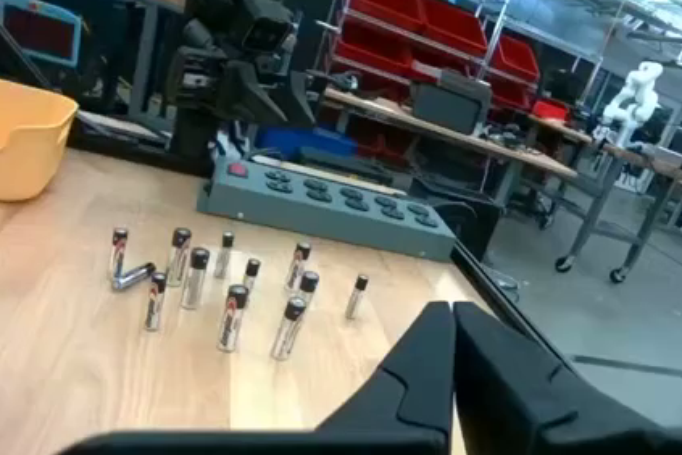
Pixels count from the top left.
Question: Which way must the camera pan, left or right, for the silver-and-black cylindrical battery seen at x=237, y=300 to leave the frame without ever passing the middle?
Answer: right

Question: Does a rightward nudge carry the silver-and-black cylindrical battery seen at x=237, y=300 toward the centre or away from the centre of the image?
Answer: toward the centre

